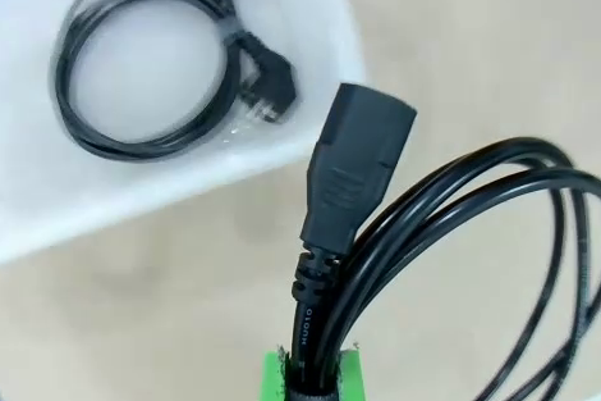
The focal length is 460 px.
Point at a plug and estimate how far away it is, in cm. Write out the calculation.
Location: (368, 124)
Edge pixels: (318, 249), (381, 93)
Size in the image = √((381 − 318)² + (249 − 93)²) = 168 px
Physical size ≈ 4.3 cm
Distance from the camera = focal length × physical size ÷ size in the image = 460 × 4.3 ÷ 168 = 11.8 cm
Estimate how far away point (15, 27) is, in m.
0.293
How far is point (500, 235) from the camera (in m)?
0.401
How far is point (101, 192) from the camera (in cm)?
34.4
